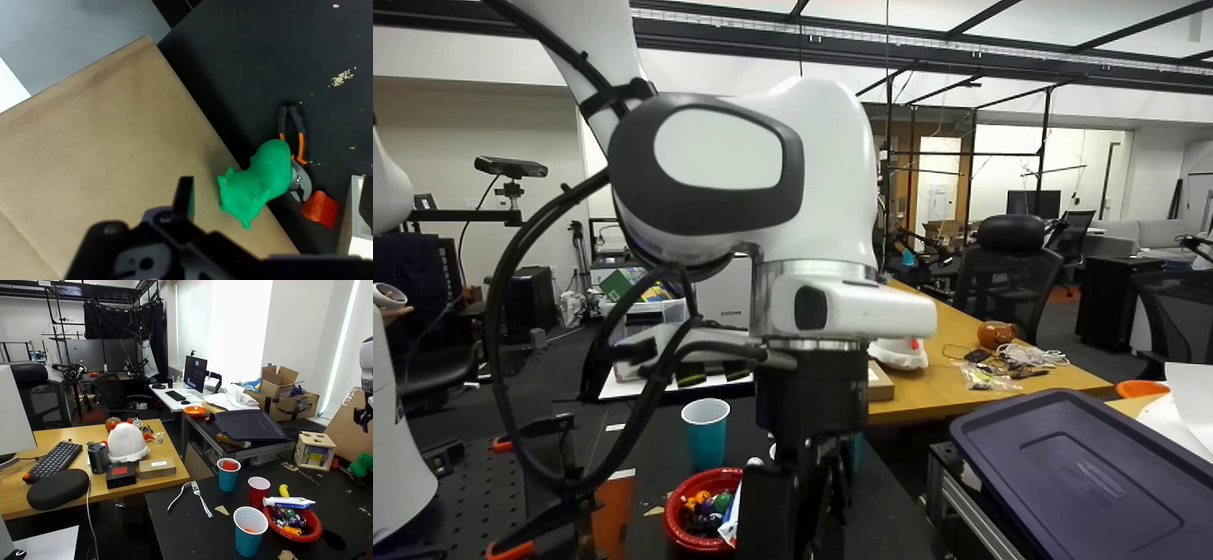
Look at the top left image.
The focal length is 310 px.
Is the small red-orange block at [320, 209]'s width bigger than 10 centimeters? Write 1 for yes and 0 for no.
0
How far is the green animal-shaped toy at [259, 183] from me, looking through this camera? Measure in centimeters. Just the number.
42.6
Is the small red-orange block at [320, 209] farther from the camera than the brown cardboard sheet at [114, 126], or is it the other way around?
small red-orange block
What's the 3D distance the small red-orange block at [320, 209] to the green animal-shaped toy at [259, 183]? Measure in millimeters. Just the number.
125
